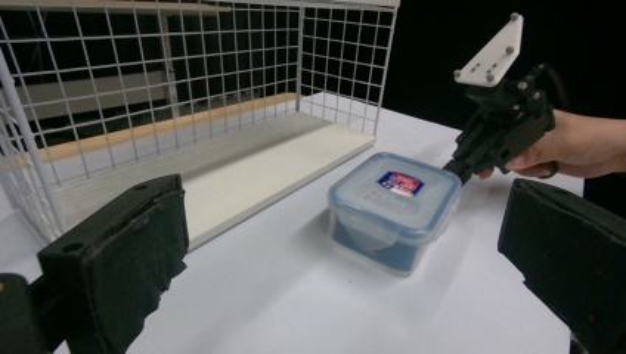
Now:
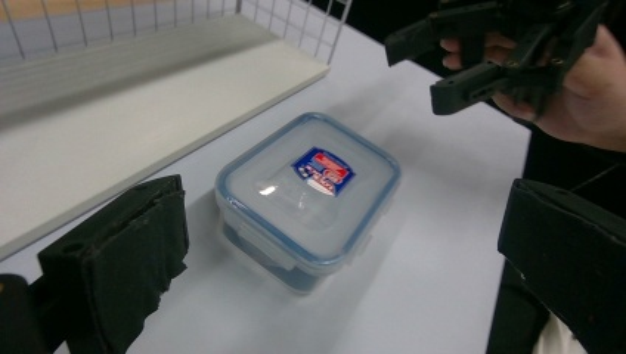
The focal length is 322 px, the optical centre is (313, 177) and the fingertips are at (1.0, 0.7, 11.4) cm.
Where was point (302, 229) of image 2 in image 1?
[396, 215]
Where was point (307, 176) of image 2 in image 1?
[390, 187]
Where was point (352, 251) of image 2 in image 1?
[435, 230]
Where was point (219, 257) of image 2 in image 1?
[330, 256]
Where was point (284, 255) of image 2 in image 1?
[387, 232]
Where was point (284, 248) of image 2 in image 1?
[386, 226]
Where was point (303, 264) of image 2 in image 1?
[402, 237]
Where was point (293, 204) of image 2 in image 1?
[385, 202]
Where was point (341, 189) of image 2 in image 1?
[417, 192]
